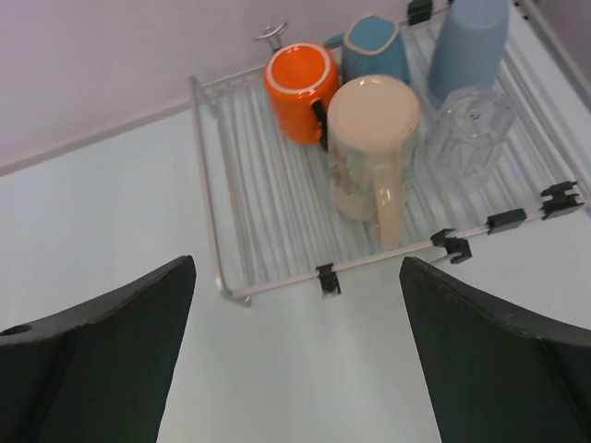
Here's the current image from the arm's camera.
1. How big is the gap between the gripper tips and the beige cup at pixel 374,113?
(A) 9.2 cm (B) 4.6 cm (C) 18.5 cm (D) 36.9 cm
(C) 18.5 cm
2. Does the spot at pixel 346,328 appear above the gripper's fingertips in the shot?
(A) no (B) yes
(A) no
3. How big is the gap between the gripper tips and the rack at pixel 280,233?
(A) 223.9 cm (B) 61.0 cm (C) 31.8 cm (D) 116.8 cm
(C) 31.8 cm
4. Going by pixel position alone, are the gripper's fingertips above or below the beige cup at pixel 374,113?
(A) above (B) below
(B) below
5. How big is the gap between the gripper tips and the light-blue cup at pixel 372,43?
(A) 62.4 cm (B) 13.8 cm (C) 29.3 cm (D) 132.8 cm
(C) 29.3 cm
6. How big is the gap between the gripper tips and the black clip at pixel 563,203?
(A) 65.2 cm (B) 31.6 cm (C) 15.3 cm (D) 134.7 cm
(B) 31.6 cm
